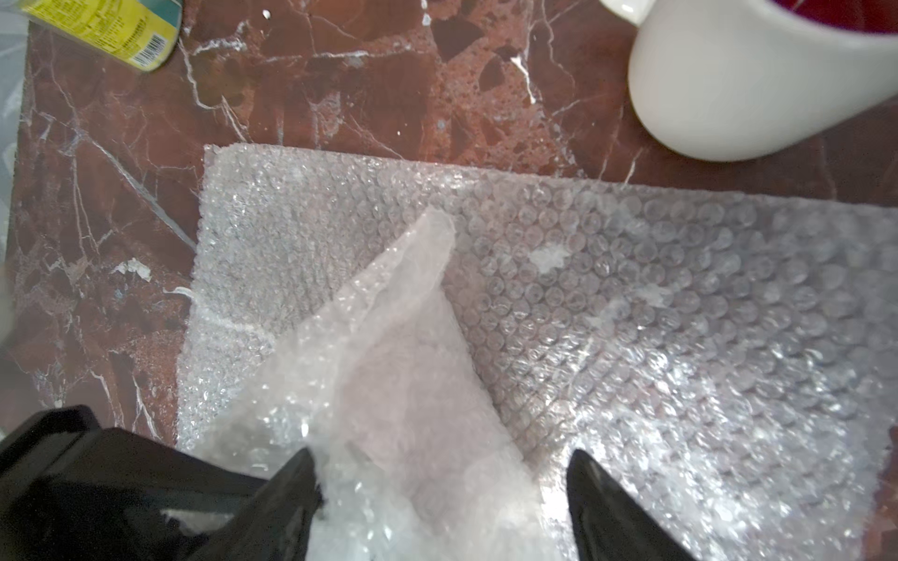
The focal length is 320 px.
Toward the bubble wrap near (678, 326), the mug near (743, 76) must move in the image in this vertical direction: down.
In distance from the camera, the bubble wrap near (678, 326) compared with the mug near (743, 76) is farther.
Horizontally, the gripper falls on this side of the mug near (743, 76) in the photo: left
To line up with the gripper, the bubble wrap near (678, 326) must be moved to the left in this image.
